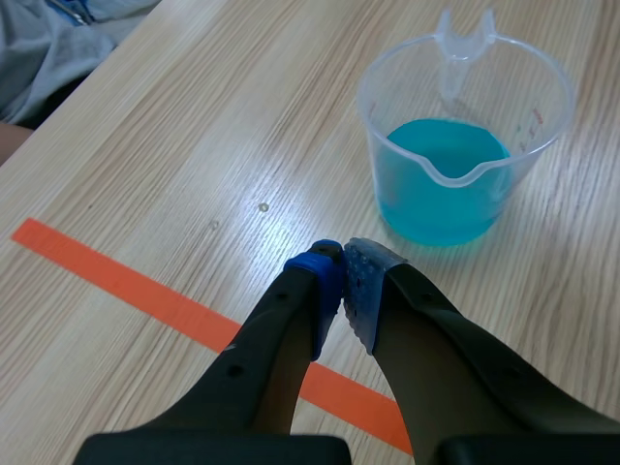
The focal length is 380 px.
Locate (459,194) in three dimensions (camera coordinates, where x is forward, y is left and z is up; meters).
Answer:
(0.174, -0.067, 0.021)

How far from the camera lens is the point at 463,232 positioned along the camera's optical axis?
0.686 ft

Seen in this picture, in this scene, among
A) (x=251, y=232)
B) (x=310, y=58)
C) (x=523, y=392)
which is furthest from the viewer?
(x=310, y=58)

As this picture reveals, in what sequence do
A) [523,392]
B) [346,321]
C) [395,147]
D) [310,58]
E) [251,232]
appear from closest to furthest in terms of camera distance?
[523,392]
[395,147]
[346,321]
[251,232]
[310,58]

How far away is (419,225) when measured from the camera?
208 mm

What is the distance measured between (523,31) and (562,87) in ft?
0.605

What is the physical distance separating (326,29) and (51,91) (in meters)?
0.403

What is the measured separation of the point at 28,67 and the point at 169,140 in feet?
1.211

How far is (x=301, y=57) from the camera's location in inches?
12.84

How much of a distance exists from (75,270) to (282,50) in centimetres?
24.4

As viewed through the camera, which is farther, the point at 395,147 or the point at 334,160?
the point at 334,160

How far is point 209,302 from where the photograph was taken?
0.770 ft

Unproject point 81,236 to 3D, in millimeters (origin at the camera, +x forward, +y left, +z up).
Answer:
(270, 165, 3)

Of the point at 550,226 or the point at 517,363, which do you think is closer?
the point at 517,363

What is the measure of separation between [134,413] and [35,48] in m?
0.546

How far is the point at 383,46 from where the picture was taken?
12.59 inches

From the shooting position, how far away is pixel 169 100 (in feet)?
1.062

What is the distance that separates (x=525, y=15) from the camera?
316mm

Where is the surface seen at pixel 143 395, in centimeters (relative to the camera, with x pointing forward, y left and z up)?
(21.4, 9.6, -8.8)

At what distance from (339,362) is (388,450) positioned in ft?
0.160

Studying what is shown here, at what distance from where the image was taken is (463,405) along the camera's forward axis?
71 mm

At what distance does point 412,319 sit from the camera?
0.087 meters

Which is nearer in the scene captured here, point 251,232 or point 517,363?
point 517,363
